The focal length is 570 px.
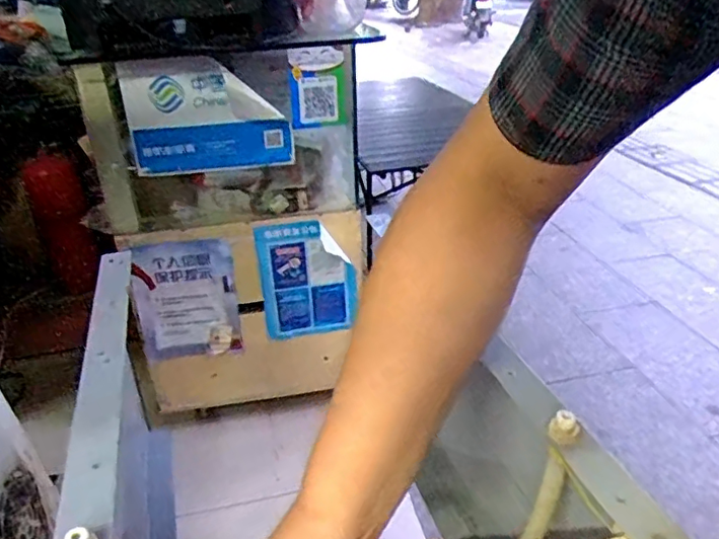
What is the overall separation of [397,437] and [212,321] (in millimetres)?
953

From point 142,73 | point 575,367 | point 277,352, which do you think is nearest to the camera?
point 142,73

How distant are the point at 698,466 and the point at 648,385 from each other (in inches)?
11.24

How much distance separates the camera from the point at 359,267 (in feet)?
3.915

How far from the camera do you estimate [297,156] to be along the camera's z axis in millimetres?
1134

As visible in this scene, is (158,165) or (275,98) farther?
(275,98)

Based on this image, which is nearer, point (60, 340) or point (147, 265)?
point (147, 265)

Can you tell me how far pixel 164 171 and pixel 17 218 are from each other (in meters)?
0.343

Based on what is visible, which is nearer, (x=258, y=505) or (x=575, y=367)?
(x=258, y=505)

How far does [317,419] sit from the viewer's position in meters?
1.333

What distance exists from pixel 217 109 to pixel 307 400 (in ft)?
2.319

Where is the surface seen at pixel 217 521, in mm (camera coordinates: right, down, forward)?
(-284, 503, 1132)

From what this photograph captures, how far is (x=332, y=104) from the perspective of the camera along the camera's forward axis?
1079 mm

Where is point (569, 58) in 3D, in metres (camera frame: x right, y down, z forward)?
(0.108, -0.110, 0.303)

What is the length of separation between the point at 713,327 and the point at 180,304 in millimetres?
1743

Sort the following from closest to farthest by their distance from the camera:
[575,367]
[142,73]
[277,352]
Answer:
[142,73] → [277,352] → [575,367]

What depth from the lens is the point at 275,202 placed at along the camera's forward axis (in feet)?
3.776

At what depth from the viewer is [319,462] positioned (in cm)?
33.2

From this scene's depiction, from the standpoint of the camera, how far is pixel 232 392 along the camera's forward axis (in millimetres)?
1318

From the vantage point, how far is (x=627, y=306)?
6.724 feet

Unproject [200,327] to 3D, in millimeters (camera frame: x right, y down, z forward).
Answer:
(-343, 125, 1217)

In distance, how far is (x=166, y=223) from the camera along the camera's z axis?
1149mm

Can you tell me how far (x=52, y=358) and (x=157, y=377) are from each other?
298 millimetres
